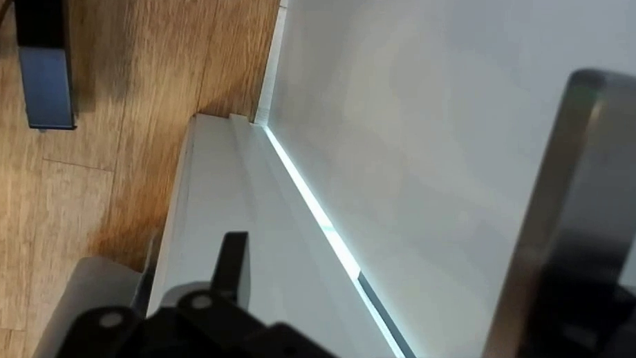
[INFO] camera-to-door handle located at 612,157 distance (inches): 4.7
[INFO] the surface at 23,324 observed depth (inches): 45.9
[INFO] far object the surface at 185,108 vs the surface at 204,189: surface at 185,108
